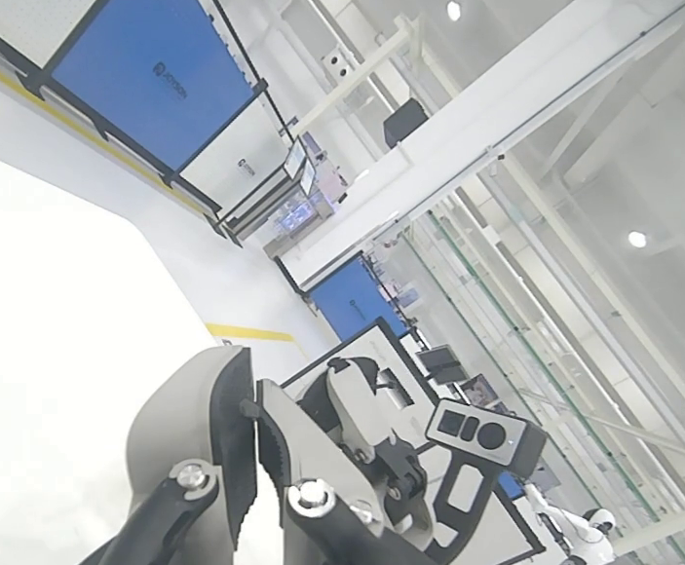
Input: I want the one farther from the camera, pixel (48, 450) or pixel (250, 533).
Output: pixel (250, 533)
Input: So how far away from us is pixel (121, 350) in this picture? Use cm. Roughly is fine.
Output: 42 centimeters
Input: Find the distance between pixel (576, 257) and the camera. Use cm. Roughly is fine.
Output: 515 centimeters
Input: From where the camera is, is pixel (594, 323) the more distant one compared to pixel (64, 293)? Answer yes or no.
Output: yes
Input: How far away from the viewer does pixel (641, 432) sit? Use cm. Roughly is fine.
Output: 505 centimeters
